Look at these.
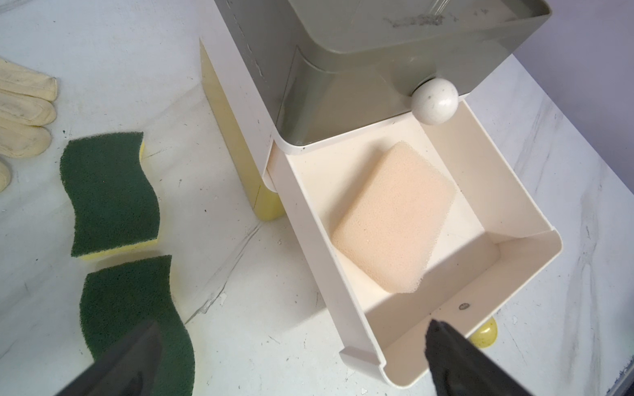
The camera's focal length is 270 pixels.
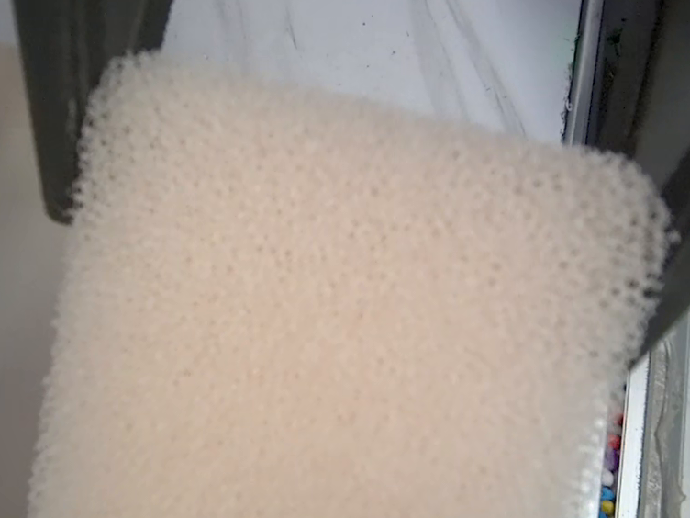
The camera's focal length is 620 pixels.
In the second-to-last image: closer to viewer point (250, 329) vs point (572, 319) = point (250, 329)
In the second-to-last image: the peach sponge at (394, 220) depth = 24 centimetres
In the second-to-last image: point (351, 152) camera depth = 28 centimetres
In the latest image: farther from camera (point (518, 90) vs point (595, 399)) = point (518, 90)
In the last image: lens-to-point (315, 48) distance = 40 centimetres
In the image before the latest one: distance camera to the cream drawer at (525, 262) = 26 centimetres
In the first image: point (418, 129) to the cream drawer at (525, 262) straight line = 15 centimetres
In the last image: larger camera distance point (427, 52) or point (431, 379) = point (427, 52)
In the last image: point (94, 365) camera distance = 7 centimetres
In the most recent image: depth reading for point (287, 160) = 7 centimetres
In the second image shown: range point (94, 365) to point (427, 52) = 38 centimetres
